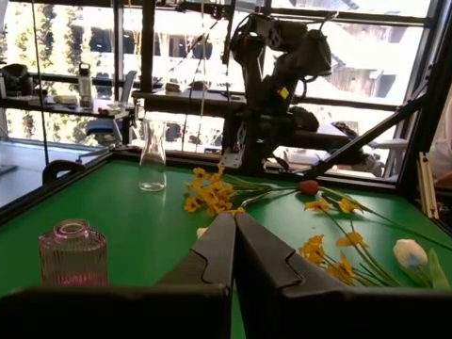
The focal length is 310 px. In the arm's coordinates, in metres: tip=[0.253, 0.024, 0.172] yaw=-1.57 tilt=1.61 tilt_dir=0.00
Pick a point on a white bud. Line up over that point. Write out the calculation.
White bud: pixel (411, 257)
Going straight down, the gripper lands: below the picture
Error right in the picture ≈ 0.290 m
Error up in the picture ≈ 0.267 m
Picture right, in the arm's axes = (cos(yaw), sin(yaw)) = (cos(-1.57), sin(-1.57)) = (0.001, -1.000)
Picture up, in the arm's axes = (-sin(yaw), cos(yaw)) = (1.000, 0.001)
Move = error right × picture right + error up × picture up = 0.290 × (0.001, -1.000) + 0.267 × (1.000, 0.001) = (0.267, -0.290) m
Goal = tip + move = (0.253, 0.024) + (0.267, -0.290) = (0.520, -0.266) m
Distance to move = √(0.267² + (-0.290)²) = 0.394 m
Lined up before the move (within 0.02 m)? 0.394 ≥ 0.02, so no
